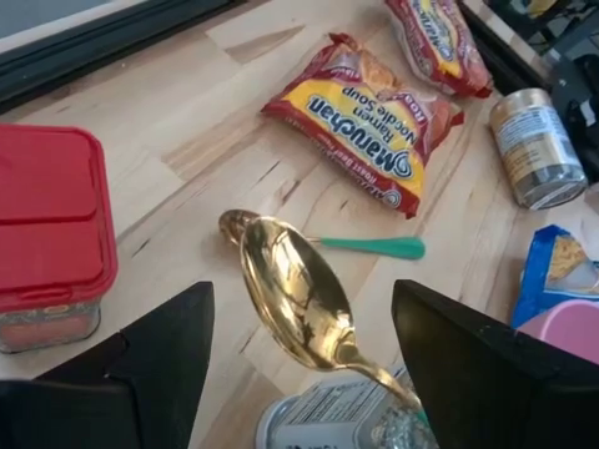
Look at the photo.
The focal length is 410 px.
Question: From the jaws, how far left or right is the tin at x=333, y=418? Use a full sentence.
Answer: Compared with the fingertips, the tin at x=333, y=418 sits off to the side by 1.3 cm to the right.

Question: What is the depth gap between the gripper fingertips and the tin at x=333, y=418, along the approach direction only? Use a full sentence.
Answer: To be level with the tin at x=333, y=418, the gripper must still advance 2.4 cm.

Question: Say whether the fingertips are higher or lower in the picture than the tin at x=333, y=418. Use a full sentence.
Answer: The fingertips are higher in the picture.

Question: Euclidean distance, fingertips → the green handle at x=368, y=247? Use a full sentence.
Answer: From the fingertips, the distance to the green handle at x=368, y=247 comes to 19.4 cm.

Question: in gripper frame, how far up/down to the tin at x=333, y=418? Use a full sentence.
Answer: In the tool frame, the vertical correction needed to align with the tin at x=333, y=418 is 6.6 cm down.

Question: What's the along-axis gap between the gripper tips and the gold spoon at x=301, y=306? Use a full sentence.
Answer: The approach-axis offset between the TCP and the gold spoon at x=301, y=306 is 0.8 cm.

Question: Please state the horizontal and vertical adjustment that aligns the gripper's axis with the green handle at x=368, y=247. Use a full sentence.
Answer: To line the gripper up with the green handle at x=368, y=247 in its own frame, it should move 5.9 cm to the right and 5.8 cm down.

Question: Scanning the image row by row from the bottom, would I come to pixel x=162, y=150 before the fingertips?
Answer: No.

